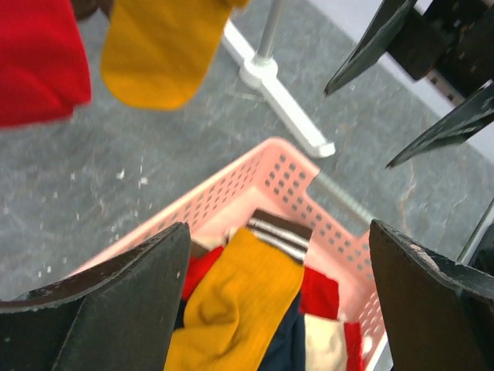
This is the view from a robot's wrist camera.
**Question:** My fingers vs the mustard sock seen at <249, 286>: how far apart, left to right, in inches?
**Answer:** Left 1.1 in

**Question:** Approach-axis distance from fingertips to the mustard sock seen at <249, 286>, please. [inches]
**Answer:** 1.7 in

**Question:** What's the distance from the claw tips to the brown-and-white striped cuff, in inches?
**Answer:** 9.0 in

